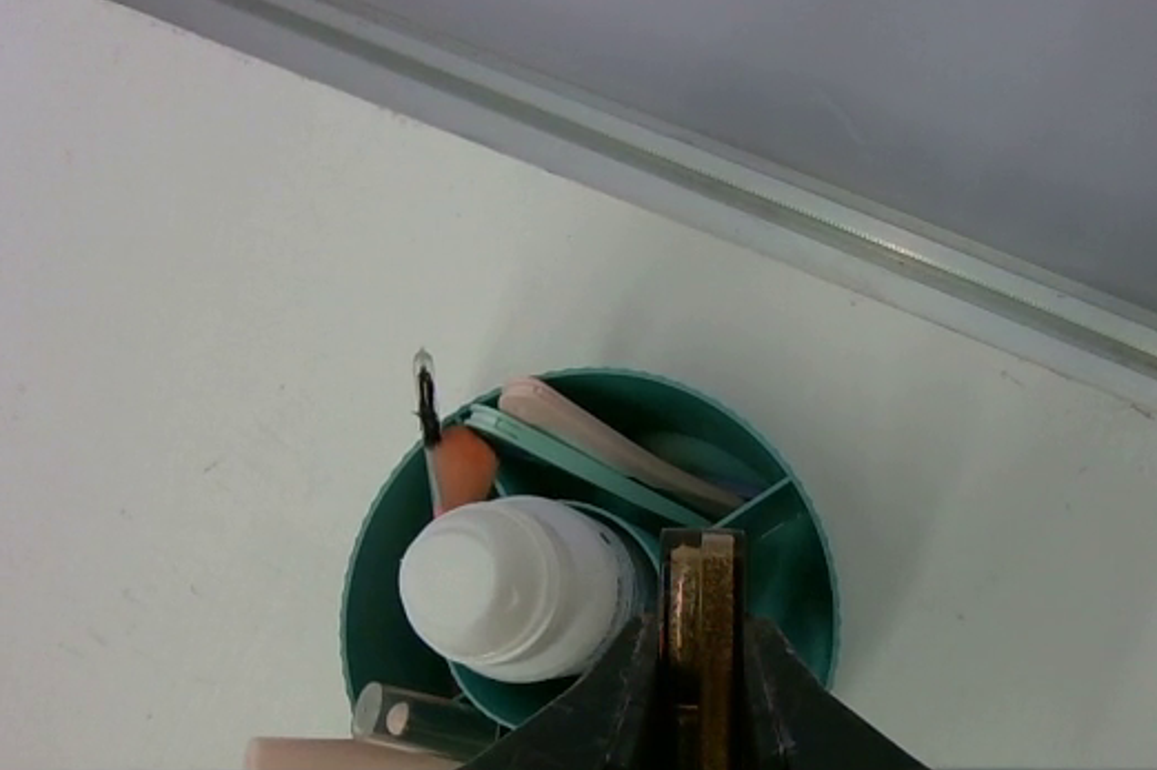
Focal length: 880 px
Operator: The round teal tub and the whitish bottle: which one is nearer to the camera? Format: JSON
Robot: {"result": "whitish bottle"}
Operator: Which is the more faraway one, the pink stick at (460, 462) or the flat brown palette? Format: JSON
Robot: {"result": "pink stick"}
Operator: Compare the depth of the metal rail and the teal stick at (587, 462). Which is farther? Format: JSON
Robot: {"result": "metal rail"}
